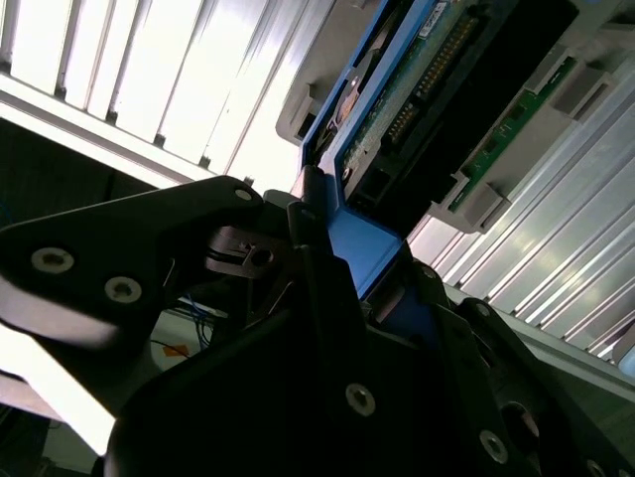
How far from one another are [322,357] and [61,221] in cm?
5.7

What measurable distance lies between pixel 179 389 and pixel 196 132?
29.0cm

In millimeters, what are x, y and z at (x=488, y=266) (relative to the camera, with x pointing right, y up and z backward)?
(172, -30, -391)

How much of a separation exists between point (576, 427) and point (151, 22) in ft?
1.064

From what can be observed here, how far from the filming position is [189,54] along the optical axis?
28.8 cm

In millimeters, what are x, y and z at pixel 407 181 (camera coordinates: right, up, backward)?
(28, 17, -123)

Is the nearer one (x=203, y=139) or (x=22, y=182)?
(x=203, y=139)

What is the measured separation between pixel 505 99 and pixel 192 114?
26.0 cm

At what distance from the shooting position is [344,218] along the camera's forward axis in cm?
12.8

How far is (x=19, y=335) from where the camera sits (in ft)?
0.213

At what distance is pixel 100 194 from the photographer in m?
1.207

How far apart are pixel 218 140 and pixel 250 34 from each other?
85 millimetres

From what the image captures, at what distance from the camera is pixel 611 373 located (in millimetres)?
474

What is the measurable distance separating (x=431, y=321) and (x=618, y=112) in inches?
12.90

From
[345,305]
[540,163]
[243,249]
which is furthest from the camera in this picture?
[540,163]

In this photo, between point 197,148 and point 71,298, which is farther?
point 197,148

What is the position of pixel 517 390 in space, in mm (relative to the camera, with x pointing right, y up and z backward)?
(51, -39, -99)

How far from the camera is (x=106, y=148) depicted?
323 mm

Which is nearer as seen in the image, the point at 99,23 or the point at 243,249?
the point at 243,249

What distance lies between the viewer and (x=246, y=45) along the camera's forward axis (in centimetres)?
28.5

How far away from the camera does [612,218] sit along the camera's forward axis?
36.3 centimetres

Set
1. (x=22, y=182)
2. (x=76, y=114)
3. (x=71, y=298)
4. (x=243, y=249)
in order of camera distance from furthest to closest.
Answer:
(x=22, y=182) → (x=76, y=114) → (x=243, y=249) → (x=71, y=298)

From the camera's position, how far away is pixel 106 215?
83 mm
